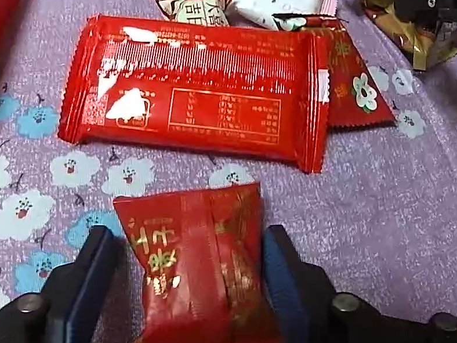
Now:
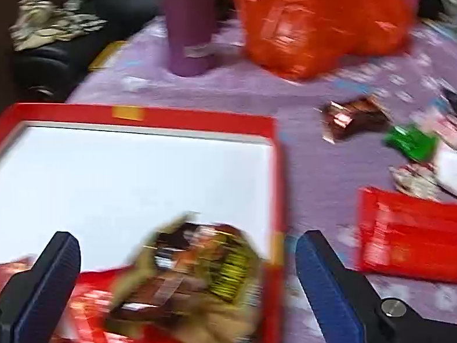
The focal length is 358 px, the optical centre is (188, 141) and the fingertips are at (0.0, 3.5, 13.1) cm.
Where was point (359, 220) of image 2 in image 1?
[75, 63]
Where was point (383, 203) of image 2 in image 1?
[117, 34]
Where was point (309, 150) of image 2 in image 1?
out of view
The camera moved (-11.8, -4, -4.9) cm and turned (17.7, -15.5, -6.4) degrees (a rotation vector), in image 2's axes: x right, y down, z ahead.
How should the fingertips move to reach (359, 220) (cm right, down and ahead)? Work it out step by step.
Same point in image 1: (75, 63)
Lens distortion: too large to triangulate
Depth by eye ≈ 20.9 cm
Right of the camera ≈ 11.1 cm
Down from the camera ≈ 5.1 cm
From the fingertips = (right, down, depth) − fingertips = (11.1, 5.1, 20.9) − (0.0, 3.5, 13.1) = (11.1, 1.6, 7.8) cm
Between the fingers? no
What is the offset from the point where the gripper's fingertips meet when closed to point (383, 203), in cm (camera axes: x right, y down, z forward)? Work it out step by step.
Same point in image 1: (117, 34)
Lens distortion: too large to triangulate
Depth by eye ≈ 20.6 cm
Right of the camera ≈ 12.7 cm
Down from the camera ≈ 4.0 cm
From the fingertips = (right, down, depth) − fingertips = (12.7, 4.0, 20.6) − (0.0, 3.5, 13.1) = (12.7, 0.5, 7.5) cm
Between the fingers? no
